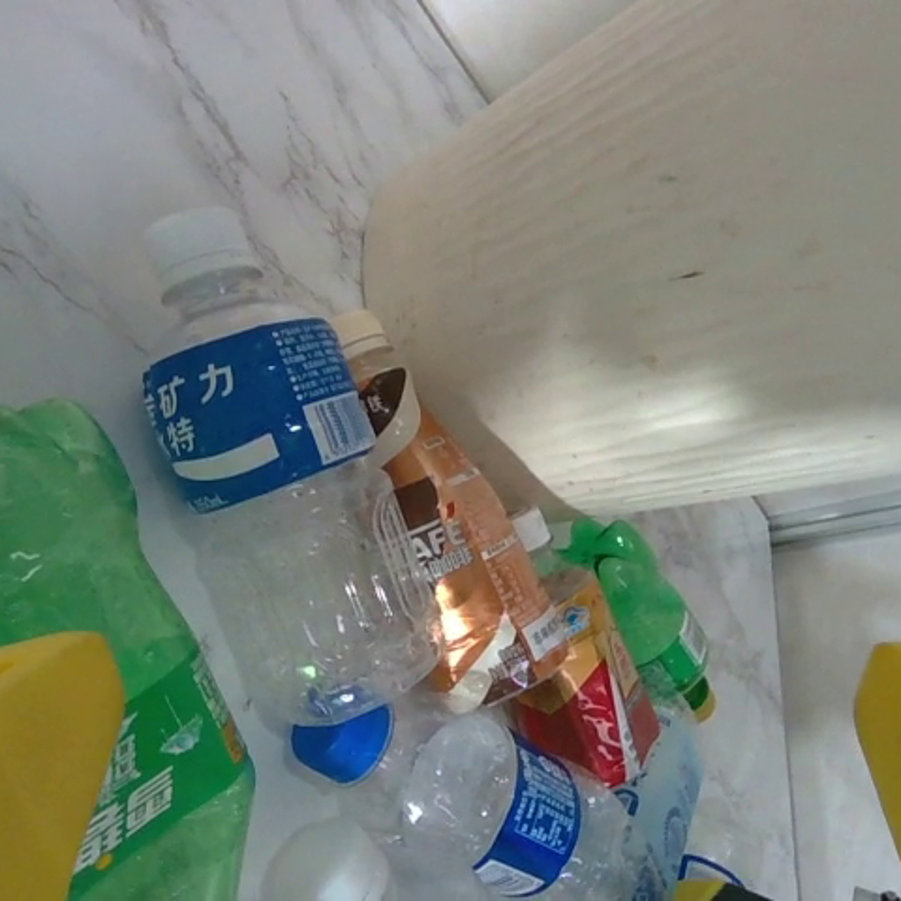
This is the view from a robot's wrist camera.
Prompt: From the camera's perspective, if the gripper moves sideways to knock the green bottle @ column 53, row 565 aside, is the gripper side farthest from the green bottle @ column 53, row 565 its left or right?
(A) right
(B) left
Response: (A) right

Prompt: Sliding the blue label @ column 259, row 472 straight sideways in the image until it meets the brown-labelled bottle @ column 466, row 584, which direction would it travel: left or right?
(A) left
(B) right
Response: (B) right

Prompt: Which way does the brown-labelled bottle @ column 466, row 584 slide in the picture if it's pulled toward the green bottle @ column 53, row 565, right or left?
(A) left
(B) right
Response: (A) left

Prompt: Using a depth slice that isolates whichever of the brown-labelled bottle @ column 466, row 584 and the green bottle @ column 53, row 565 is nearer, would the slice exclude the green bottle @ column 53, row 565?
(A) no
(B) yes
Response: (A) no

